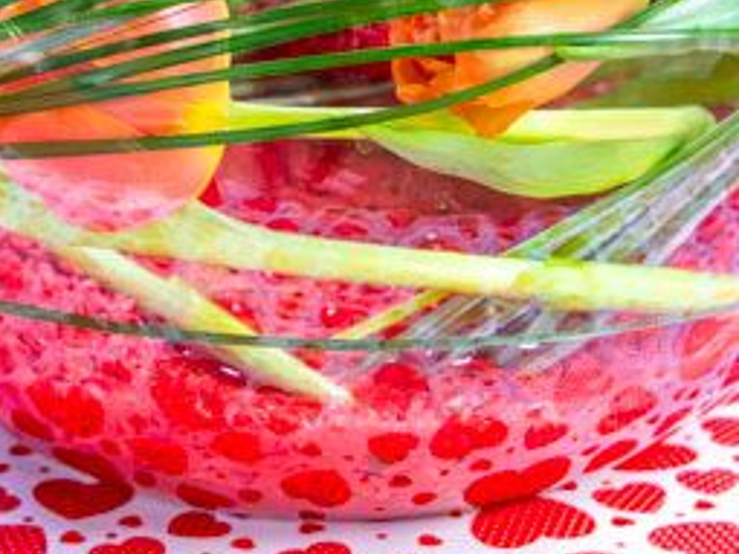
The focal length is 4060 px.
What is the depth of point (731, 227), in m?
0.957
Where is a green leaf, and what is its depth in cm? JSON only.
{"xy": [552, 149], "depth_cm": 93.9}
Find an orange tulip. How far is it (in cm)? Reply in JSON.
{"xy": [114, 117], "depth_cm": 92.3}
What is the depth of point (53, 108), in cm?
92.8
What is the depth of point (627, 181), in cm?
94.4
